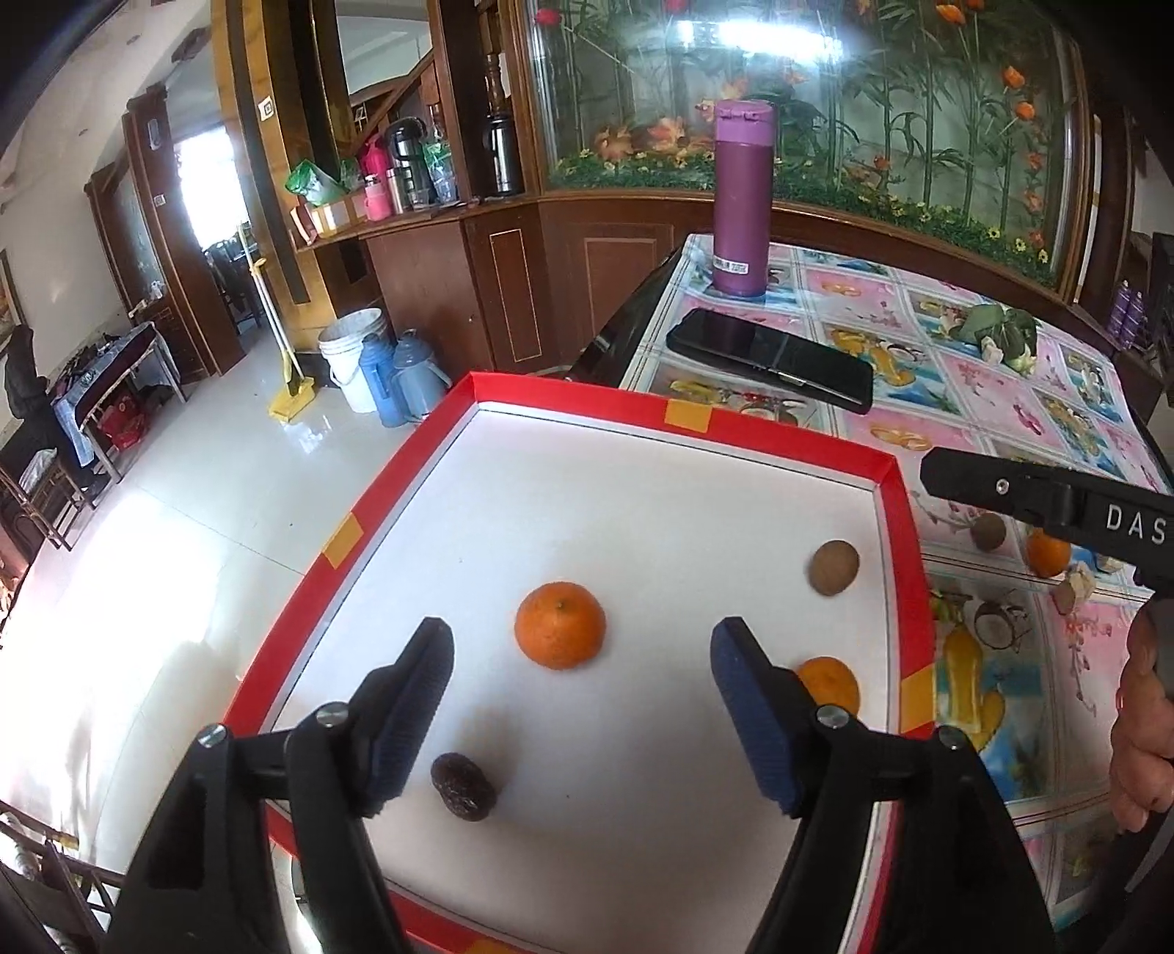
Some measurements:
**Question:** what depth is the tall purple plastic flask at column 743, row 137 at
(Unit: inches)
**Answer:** It's about 12.0 in away.

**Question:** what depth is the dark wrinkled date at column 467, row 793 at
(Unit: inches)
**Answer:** It's about 4.9 in away.

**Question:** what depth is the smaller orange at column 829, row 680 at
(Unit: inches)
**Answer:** It's about 5.3 in away.

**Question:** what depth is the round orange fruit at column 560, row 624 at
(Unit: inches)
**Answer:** It's about 6.0 in away.

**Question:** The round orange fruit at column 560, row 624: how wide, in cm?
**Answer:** My estimate is 3.3 cm.

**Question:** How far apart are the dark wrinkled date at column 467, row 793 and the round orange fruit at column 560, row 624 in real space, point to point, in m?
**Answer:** 0.069 m or so.

